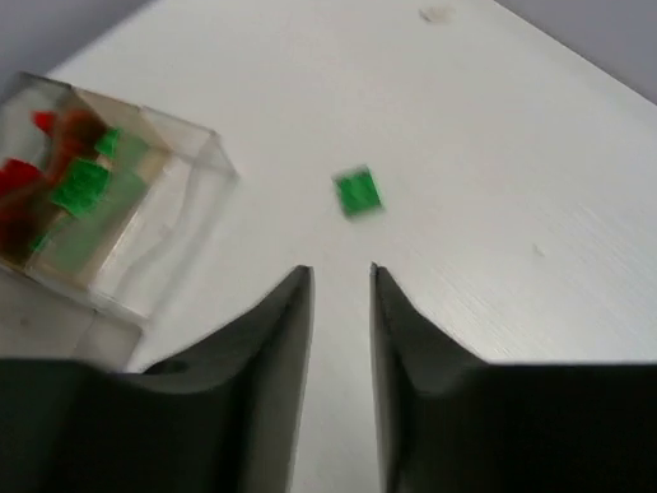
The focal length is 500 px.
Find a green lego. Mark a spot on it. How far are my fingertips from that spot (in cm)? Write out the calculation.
Where the fingertips would meet: at (340, 278), depth ≈ 14.9 cm
Green lego: at (357, 191), depth ≈ 41.7 cm
Forward = object depth - fingertip depth = 41.7 - 14.9 = 26.8 cm
Right of the fingertips ≈ 0.2 cm
Down from the fingertips ≈ -4.2 cm
Straight-line distance = √(forward² + right² + down²) = √(26.8² + 0.2² + (-4.2)²) = 27.1 cm
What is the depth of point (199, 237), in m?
0.44
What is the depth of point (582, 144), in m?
0.41
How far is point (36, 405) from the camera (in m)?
0.03
